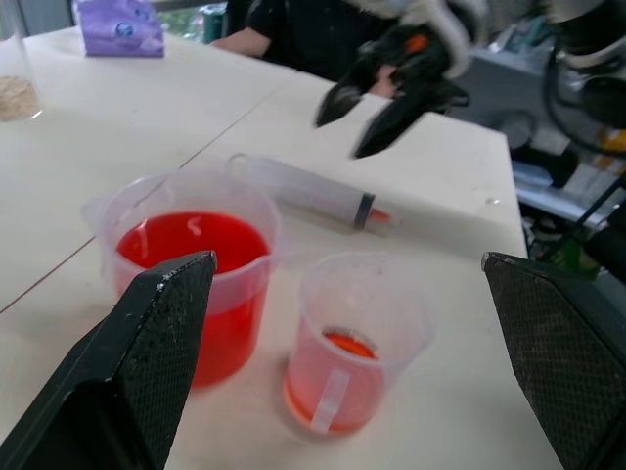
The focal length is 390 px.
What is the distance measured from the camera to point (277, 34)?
1.077m

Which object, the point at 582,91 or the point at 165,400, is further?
the point at 582,91

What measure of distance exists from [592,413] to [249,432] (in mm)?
201

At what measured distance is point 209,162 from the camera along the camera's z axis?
43.0 centimetres

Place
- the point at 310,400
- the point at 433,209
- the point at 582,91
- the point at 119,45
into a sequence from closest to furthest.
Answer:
the point at 310,400 → the point at 582,91 → the point at 433,209 → the point at 119,45

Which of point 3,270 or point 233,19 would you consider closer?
point 3,270

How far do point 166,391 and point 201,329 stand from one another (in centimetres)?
2.2

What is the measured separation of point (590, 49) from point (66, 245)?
440 millimetres

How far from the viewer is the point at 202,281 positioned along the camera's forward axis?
94mm

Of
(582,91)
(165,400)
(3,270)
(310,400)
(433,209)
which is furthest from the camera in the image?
(433,209)

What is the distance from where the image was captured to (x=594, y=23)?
0.929 ft

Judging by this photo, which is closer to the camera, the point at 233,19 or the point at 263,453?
the point at 263,453

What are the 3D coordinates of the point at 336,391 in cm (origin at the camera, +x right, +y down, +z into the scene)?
(1.2, 7.8, 19.4)

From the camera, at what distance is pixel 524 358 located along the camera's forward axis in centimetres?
8.3

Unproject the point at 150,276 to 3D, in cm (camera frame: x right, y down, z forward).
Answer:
(-3.2, 0.8, 7.6)

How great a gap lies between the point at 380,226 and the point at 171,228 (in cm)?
22.2

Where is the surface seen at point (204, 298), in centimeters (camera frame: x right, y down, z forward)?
(-2.7, 1.5, 9.4)

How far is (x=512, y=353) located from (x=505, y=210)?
42.5cm

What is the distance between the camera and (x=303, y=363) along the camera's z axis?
0.680ft

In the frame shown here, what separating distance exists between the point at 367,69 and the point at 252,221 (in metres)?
0.158

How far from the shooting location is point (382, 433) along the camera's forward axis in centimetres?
23.5

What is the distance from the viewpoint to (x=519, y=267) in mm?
85

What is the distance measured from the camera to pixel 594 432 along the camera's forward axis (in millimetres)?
61
